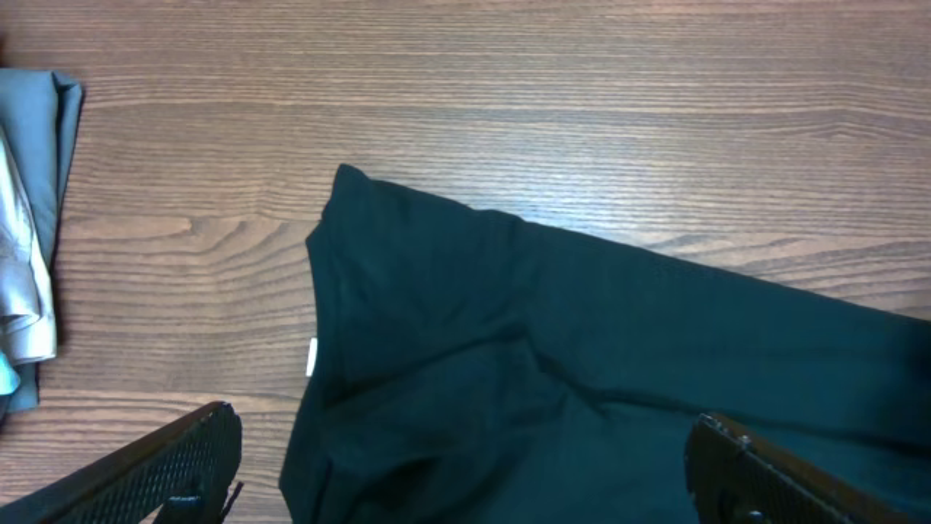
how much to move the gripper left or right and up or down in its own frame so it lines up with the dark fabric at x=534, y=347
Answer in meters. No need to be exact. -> 0.05 to the right and 0.13 down
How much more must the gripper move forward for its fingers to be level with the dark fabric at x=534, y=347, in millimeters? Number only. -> 200
